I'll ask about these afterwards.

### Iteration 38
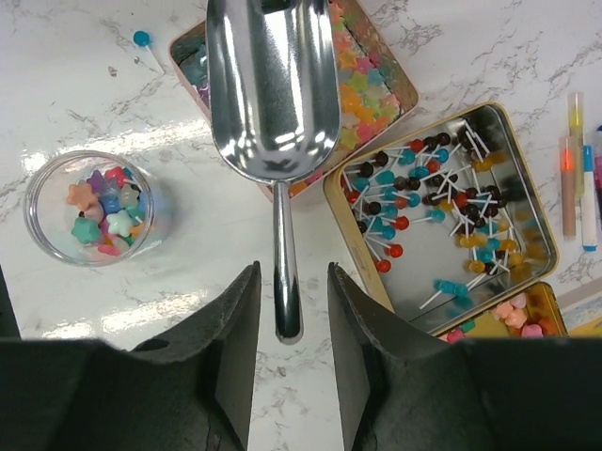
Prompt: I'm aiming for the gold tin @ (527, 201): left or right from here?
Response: Right.

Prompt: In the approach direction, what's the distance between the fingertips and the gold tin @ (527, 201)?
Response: About 7 inches.

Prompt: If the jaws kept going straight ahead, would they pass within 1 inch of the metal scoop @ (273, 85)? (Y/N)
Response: N.


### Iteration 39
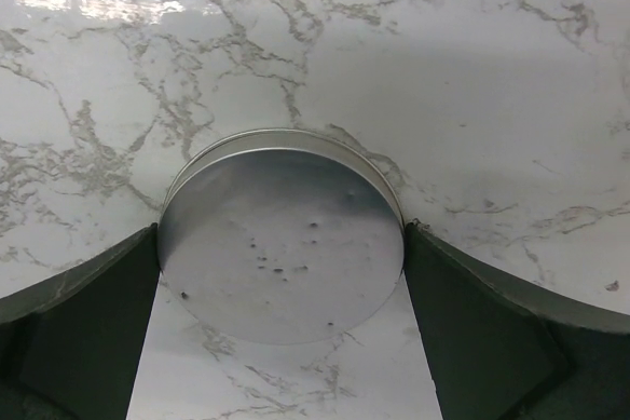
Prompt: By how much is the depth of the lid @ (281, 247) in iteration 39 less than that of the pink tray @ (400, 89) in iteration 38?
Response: 9 inches.


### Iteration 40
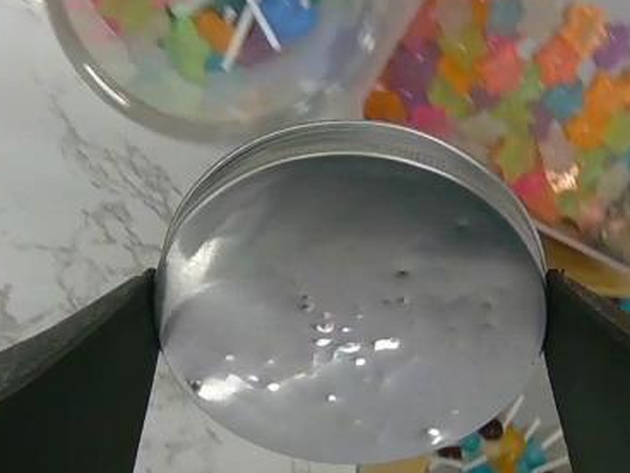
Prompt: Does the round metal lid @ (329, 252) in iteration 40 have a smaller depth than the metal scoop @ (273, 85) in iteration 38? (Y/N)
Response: Y.


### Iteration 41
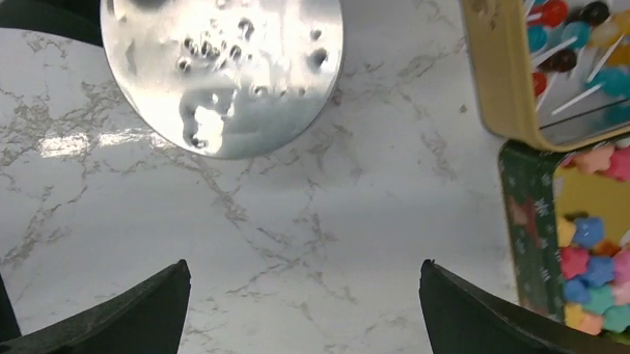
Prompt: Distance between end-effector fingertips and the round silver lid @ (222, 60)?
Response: About 3 inches.


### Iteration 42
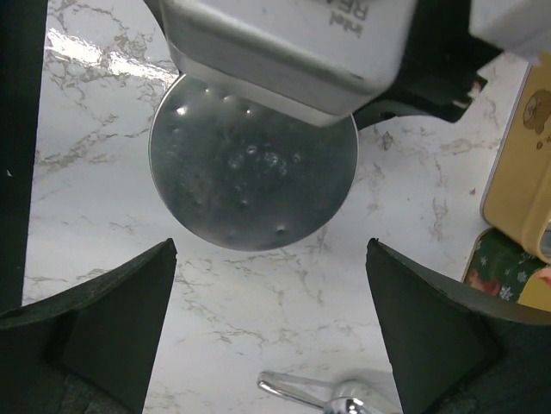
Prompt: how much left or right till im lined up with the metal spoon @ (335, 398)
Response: 2 inches right.

